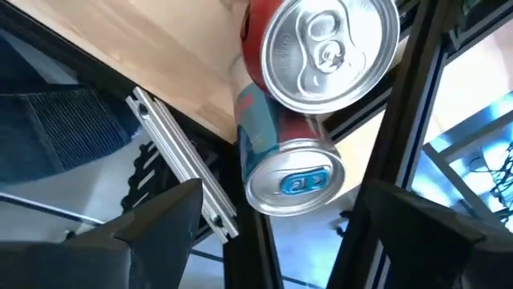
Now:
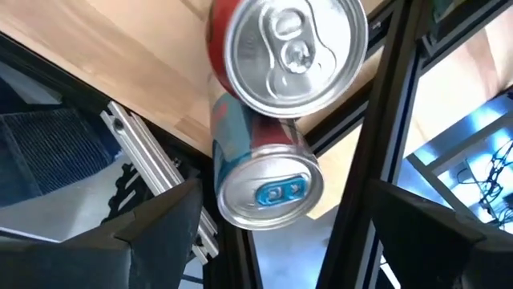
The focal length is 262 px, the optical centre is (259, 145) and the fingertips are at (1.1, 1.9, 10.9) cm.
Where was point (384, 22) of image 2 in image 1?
[410, 11]
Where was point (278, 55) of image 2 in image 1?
[311, 55]
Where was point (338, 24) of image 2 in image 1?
[371, 25]
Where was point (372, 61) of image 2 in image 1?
[398, 47]
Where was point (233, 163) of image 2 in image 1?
[260, 155]
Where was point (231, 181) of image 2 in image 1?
[258, 172]
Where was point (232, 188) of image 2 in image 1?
[258, 178]
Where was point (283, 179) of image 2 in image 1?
[306, 171]
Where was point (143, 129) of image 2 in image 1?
[166, 114]
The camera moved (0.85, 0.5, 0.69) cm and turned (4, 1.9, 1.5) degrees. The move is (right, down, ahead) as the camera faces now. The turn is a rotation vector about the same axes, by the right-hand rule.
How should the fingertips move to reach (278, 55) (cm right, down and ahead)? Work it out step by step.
Same point in image 1: (311, 55)
Lens distortion: small
Corrected for the turn = (311, 55) rotated by (-4, -1.9, -1.5) degrees = (299, 74)
Shift in x = 299 − 278 = 21 px
Pixels from centre = 299 − 259 = 40 px
Depth = (focal length × move right − pixels from centre × move ahead) ÷ shift = (262 × 0.85 − 40 × 0.69) ÷ 21 = (222.7 − 27.6) ÷ 21 = 195.1 ÷ 21 = 9.3 cm
Right of the camera = (x − centre x) × depth ÷ focal length = (278 − 259) × 9.3 ÷ 262 = 0.7 cm
Down from the camera = (y − centre y) × depth ÷ focal length = (55 − 145) × 9.3 ÷ 262 = -3.2 cm
Offset = (right, down, depth) − fingertips = (0.7, -3.2, 9.3) − (1.1, 1.9, 10.9) = (-0.4, -5.1, -1.6) cm
Between the fingers? no
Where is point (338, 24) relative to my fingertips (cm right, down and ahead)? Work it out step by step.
Same point in image 1: (371, 25)
Lens distortion: small
Corrected for the turn = (371, 25) rotated by (-4, -1.9, -1.5) degrees = (355, 45)
Shift in y = 45 − 24 = 21 px
Pixels from centre = 45 − 145 = -100 px
Depth = (focal length × move down − pixels from centre × move ahead) ÷ shift = (262 × 0.5 − (-100) × 0.69) ÷ 21 = (131 − (-69)) ÷ 21 = 200 ÷ 21 = 9.5 cm
Right of the camera = (x − centre x) × depth ÷ focal length = (338 − 259) × 9.5 ÷ 262 = 2.9 cm
Down from the camera = (y − centre y) × depth ÷ focal length = (24 − 145) × 9.5 ÷ 262 = -4.4 cm
Offset = (right, down, depth) − fingertips = (2.9, -4.4, 9.5) − (1.1, 1.9, 10.9) = (1.8, -6.3, -1.4) cm
Between the fingers? no
